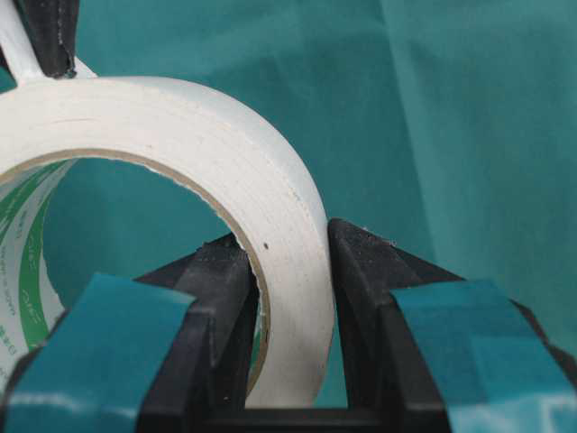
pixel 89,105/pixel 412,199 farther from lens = pixel 412,199
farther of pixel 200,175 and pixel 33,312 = pixel 33,312
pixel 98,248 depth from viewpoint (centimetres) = 33
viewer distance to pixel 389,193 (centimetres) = 32
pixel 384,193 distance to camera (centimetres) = 32
